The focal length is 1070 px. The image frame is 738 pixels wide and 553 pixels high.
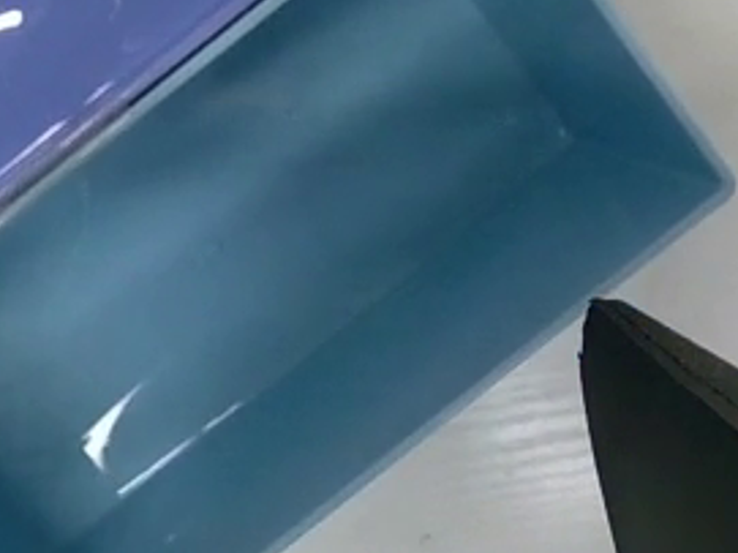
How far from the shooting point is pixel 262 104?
0.234 m

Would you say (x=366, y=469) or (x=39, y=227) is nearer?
(x=366, y=469)

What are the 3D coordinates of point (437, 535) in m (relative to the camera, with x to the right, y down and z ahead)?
(0.016, 0.062, 0.267)

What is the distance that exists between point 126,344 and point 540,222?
9.6 centimetres

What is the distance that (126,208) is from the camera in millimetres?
235

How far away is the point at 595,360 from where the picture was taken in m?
0.147

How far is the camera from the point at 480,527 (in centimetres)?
26.8

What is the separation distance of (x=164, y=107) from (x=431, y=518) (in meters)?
0.118

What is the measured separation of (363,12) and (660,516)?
0.145 m

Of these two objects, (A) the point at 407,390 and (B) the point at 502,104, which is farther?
(B) the point at 502,104

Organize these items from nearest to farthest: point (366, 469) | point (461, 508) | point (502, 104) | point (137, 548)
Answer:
point (366, 469) < point (137, 548) < point (502, 104) < point (461, 508)

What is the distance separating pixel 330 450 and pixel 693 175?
3.19 inches

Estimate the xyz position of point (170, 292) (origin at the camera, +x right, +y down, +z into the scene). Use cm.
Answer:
(-4.5, 0.3, 24.1)

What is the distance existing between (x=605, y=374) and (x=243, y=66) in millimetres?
122

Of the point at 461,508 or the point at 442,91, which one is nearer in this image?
the point at 442,91

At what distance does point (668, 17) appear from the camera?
24.7 cm

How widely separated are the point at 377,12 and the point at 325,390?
8.3 cm

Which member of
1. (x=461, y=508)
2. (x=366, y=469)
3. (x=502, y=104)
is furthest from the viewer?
(x=461, y=508)

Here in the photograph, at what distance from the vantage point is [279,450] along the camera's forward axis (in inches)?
8.45

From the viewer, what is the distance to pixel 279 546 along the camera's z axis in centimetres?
18.4

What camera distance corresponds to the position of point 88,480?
24.8 cm

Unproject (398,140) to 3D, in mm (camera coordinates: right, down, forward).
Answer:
(7, -31, 241)

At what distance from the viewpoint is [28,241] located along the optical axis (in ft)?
0.765
